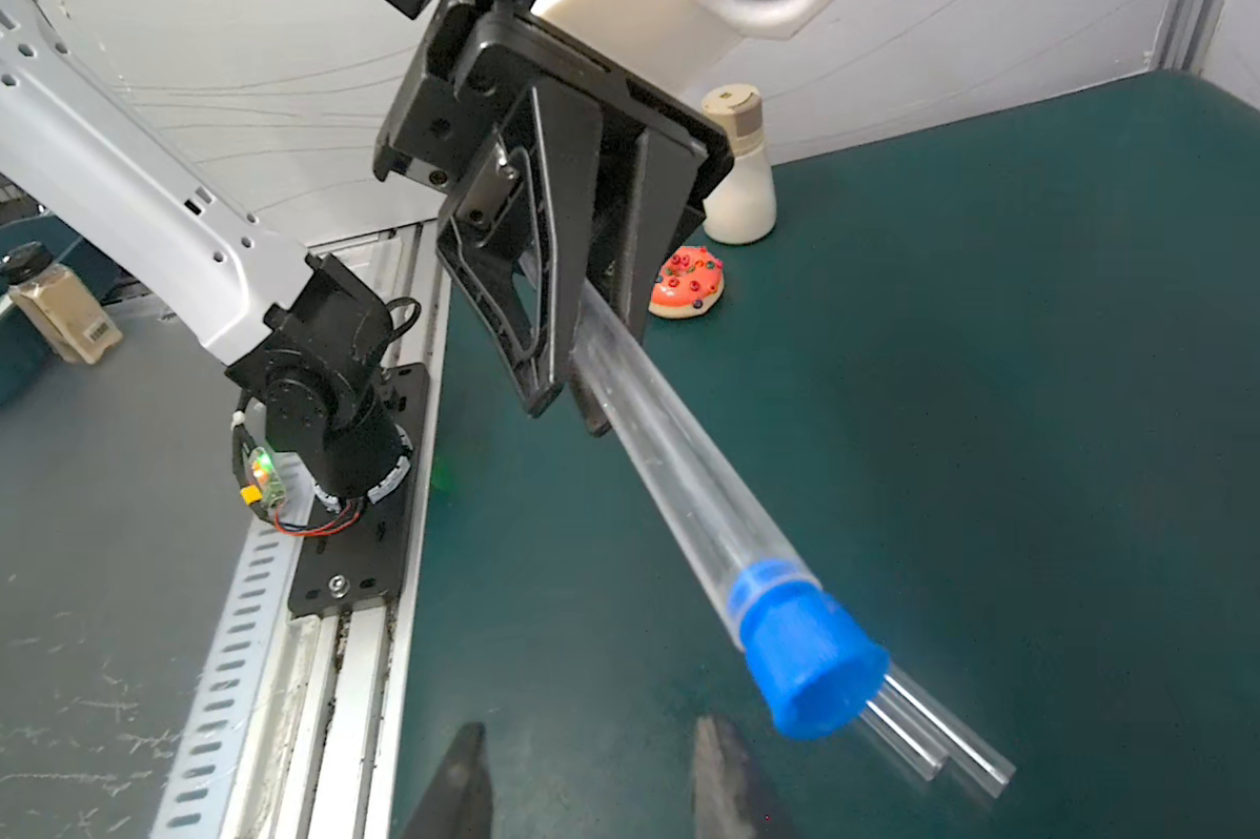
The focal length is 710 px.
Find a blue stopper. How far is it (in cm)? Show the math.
Position in the image: (814, 658)
Edges: (765, 698), (849, 615)
Apparent size = sqrt((849 - 765)^2 + (698 - 615)^2) = 118 px
Real size: about 1.6 cm
Depth = focal length * real size / apparent size = 710 * 1.6 / 118 = 9.6 cm
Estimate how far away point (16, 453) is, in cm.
61.3
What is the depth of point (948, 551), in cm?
39.3
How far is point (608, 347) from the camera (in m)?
0.173
